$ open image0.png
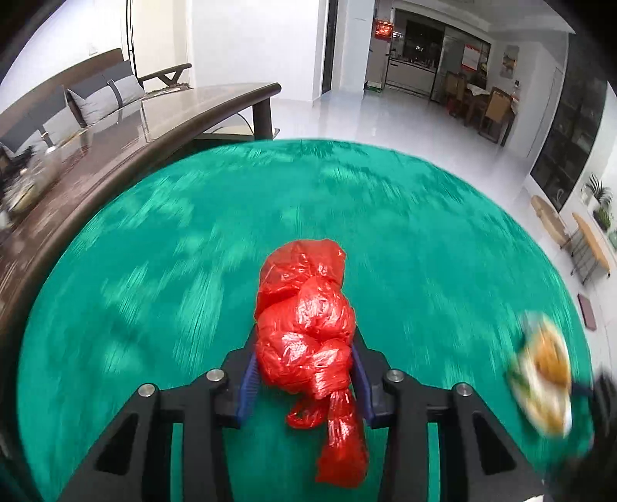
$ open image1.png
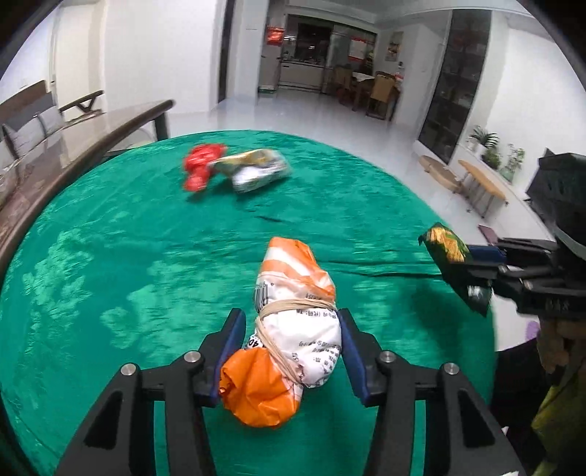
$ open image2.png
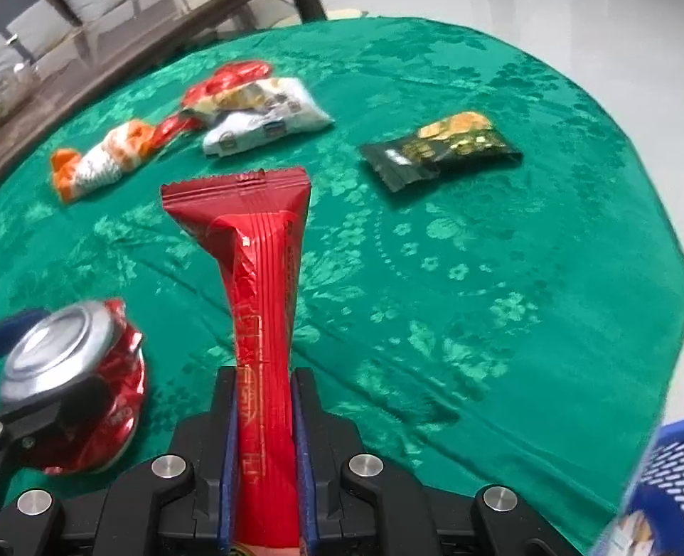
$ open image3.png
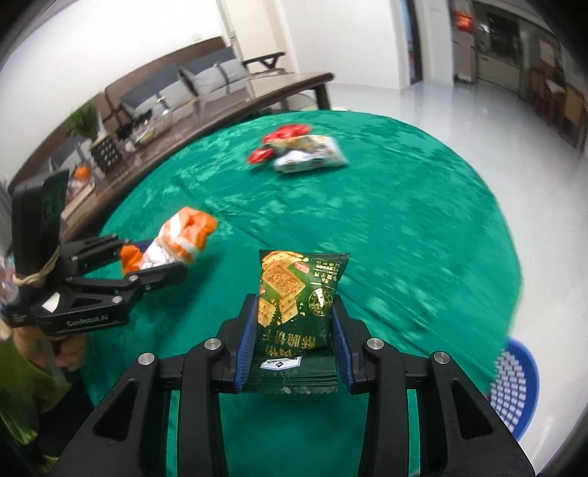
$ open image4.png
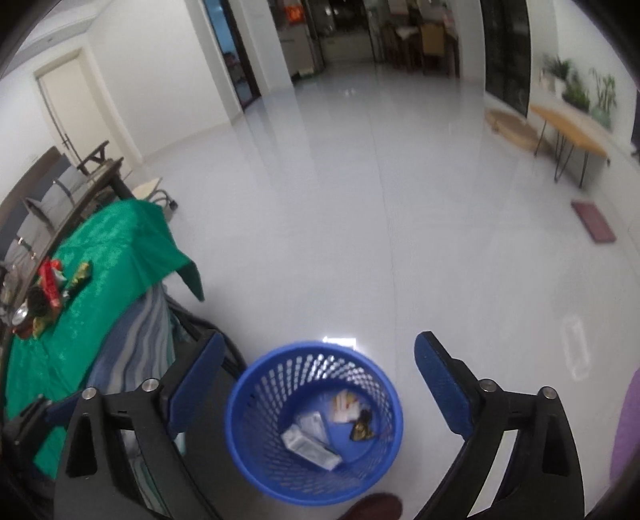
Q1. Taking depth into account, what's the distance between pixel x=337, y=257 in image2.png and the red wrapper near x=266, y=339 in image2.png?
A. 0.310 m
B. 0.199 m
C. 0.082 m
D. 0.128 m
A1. D

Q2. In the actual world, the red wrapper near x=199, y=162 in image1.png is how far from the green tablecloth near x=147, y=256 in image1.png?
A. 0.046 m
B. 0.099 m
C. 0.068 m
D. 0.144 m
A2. D

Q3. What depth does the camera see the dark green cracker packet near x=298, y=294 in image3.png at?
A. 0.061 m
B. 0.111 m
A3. B

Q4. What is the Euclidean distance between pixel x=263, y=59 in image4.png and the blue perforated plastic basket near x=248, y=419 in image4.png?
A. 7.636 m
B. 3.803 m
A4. B

